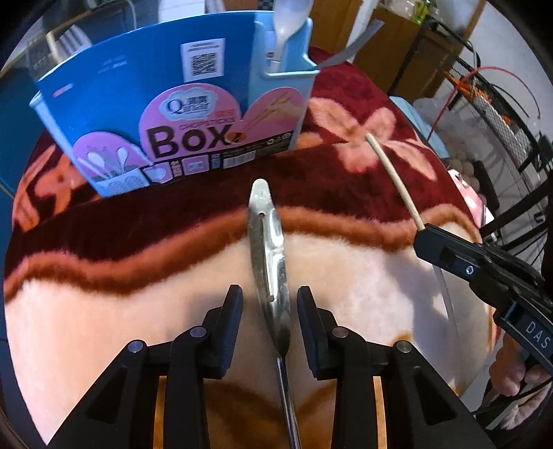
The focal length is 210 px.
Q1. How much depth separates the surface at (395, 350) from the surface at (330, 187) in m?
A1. 0.10 m.

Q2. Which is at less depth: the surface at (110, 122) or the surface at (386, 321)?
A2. The surface at (110, 122).

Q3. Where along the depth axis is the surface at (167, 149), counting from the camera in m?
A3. 0.12 m.

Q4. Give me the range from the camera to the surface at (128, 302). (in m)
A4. 0.11 m.

